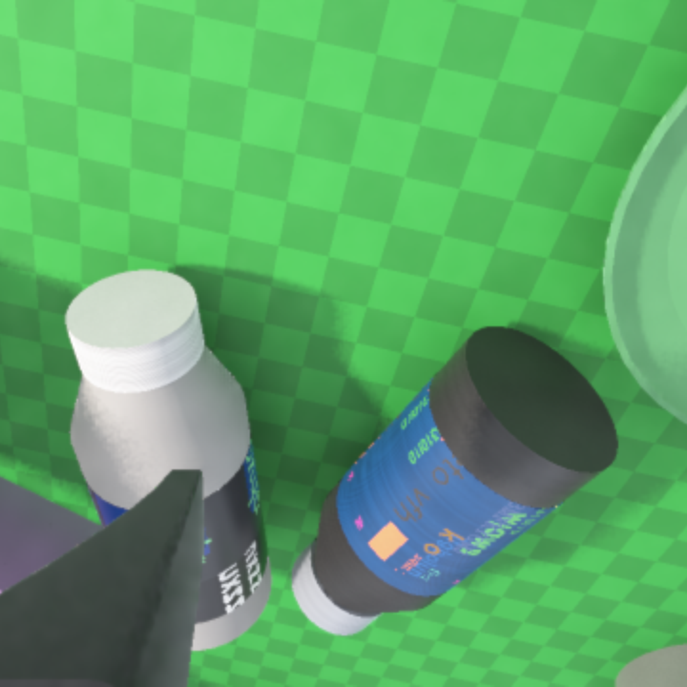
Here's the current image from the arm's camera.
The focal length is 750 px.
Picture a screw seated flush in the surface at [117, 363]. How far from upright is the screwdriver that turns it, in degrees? 2°
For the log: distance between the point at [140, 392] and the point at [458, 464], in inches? 2.9 in
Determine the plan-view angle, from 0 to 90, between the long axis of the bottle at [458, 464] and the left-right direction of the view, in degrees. 61°
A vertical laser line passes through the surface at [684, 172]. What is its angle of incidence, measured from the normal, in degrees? 12°
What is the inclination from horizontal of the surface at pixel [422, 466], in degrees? 52°
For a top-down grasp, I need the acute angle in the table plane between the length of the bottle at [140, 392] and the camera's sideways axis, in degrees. 89°
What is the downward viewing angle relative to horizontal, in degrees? 50°
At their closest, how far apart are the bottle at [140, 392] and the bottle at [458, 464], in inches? 0.3 in
